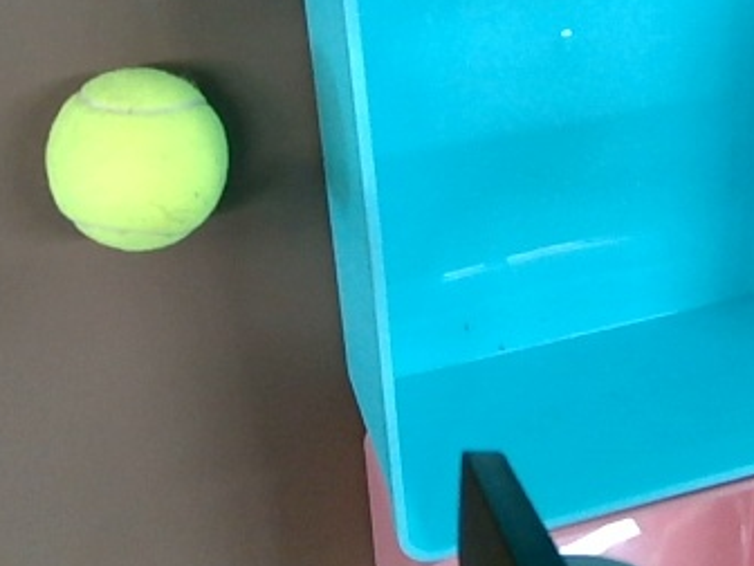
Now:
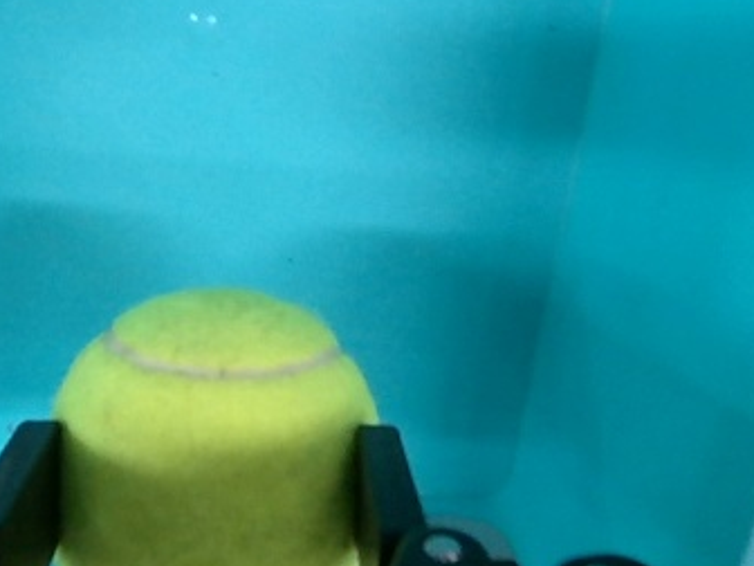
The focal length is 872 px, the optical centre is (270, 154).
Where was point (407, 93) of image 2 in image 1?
[686, 49]
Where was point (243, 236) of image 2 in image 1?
[600, 163]
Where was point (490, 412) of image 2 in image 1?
out of view
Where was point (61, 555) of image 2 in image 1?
on the gripper
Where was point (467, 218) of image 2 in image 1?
[729, 117]
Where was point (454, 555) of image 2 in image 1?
on the gripper
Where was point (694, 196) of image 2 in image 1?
out of view
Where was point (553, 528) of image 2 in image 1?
out of view
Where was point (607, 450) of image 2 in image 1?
out of view
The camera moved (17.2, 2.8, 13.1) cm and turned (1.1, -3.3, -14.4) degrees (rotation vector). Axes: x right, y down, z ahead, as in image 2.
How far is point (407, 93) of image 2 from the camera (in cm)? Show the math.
In image 1: (686, 49)
Lens distortion: small
Without the rotation = (686, 49) rotated by (-1.1, 3.3, 14.4) degrees = (760, 179)
Parallax in x = 760 − 407 = 353 px
Pixels from centre = 760 − 270 = 490 px
Depth = (focal length × move right − pixels from centre × move ahead) ÷ parallax = (872 × 17.2 − 490 × 13.1) ÷ 353 = (14998.4 − 6419) ÷ 353 = 8579.4 ÷ 353 = 24.3 cm
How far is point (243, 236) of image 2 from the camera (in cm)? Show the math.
In image 1: (600, 163)
Lens distortion: small
Without the rotation = (600, 163) rotated by (-1.1, 3.3, 14.4) degrees = (644, 270)
Parallax in x = 644 − 243 = 401 px
Pixels from centre = 644 − 270 = 374 px
Depth = (focal length × move right − pixels from centre × move ahead) ÷ parallax = (872 × 17.2 − 374 × 13.1) ÷ 401 = (14998.4 − 4899.4) ÷ 401 = 10099 ÷ 401 = 25.2 cm
